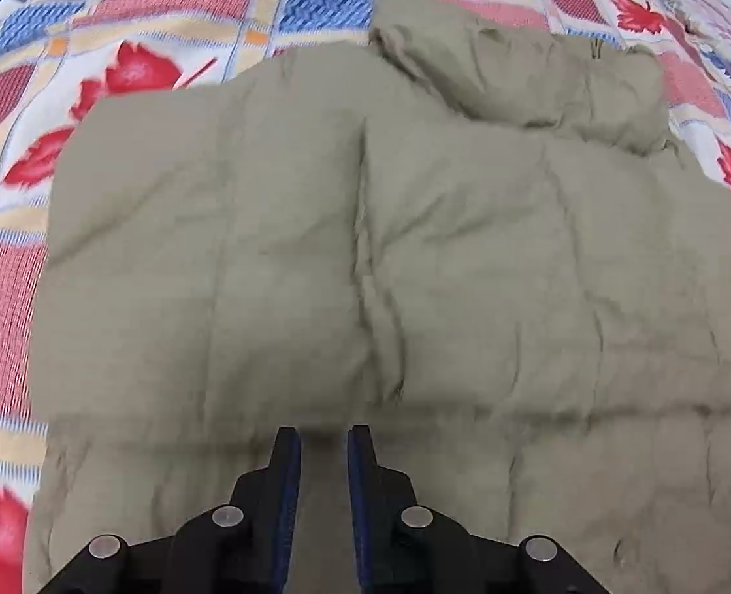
(1) Say the depth of the spot at x=325, y=149. Use centimetres. Round it.
Solution: 17 cm.
(2) Could you work out the distance between the spot at x=392, y=337 and the spot at x=325, y=149 (centimetres)? Round it.
Solution: 9 cm.
(3) Tell me the distance between the camera and the spot at x=392, y=337. Use centimetres. Round it.
Solution: 15 cm.
(4) Along the viewing direction, how far away is the spot at x=647, y=434 (centimetres)? Round it.
Solution: 16 cm.
(5) Estimate the camera's range to the spot at x=463, y=12. Use centimetres. Round it.
Solution: 22 cm.
(6) Which one is farther, camera-wise: the spot at x=68, y=496 or the spot at x=495, y=118?
Solution: The spot at x=495, y=118.
(7) Is the spot at x=277, y=479 out past 15 cm from the camera? Return a boolean.
Solution: False
